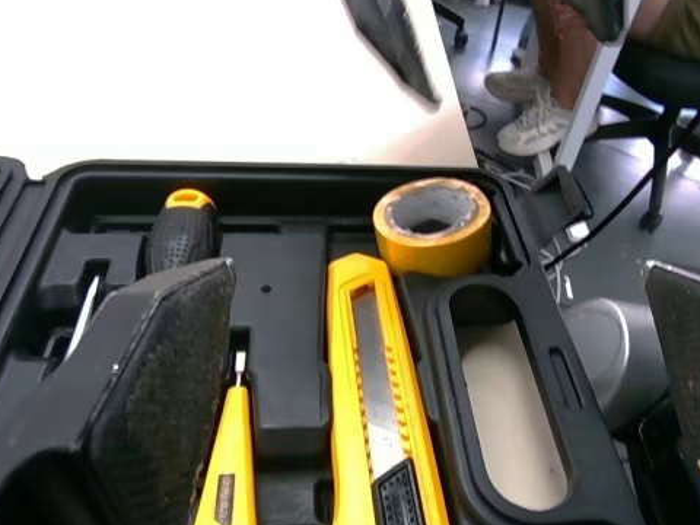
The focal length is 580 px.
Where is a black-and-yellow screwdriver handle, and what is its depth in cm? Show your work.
Position in the image: (184, 235)
Opposite edges: (150, 235), (216, 219)
Size in pixels = √((216 - 150)² + (235 - 219)²) = 68 px
True size ≈ 2.5 cm
Distance from the camera = focal length × true size / size in pixels = 580 × 2.5 / 68 = 21.3 cm
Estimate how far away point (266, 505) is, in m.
0.166
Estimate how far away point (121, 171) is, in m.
0.230
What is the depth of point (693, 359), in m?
0.085
